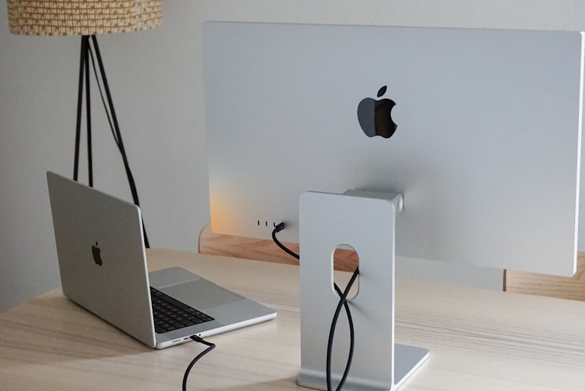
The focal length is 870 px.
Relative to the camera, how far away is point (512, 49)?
1.13 metres

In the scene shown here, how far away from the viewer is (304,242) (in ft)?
4.21

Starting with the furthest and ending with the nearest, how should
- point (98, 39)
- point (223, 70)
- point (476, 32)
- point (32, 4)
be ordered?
1. point (98, 39)
2. point (32, 4)
3. point (223, 70)
4. point (476, 32)

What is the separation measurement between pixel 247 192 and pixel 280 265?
0.47 m

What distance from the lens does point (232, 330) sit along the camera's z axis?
4.95 ft

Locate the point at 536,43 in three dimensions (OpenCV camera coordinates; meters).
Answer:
(0.31, -0.20, 1.11)

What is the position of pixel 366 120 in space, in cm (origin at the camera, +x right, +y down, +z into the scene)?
(11, -11, 126)

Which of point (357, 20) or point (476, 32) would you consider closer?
point (476, 32)

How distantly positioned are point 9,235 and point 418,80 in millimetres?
2498

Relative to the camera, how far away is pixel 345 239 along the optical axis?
1.25 meters

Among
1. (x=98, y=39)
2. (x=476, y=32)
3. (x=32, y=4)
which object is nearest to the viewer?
(x=476, y=32)

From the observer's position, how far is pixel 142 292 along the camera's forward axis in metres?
1.40

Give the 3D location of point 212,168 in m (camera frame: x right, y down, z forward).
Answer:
(-0.13, -0.04, 1.43)

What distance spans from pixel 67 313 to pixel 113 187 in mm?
1532

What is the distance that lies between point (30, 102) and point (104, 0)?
3.02ft

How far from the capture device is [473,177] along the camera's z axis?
121 centimetres

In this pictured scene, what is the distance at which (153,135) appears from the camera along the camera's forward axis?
2987 millimetres

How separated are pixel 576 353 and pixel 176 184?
1.85 m

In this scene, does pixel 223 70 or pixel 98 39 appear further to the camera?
pixel 98 39

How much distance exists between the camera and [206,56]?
136 centimetres

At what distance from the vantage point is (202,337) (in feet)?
4.84

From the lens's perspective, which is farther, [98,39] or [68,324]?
[98,39]

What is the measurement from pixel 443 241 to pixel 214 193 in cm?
40
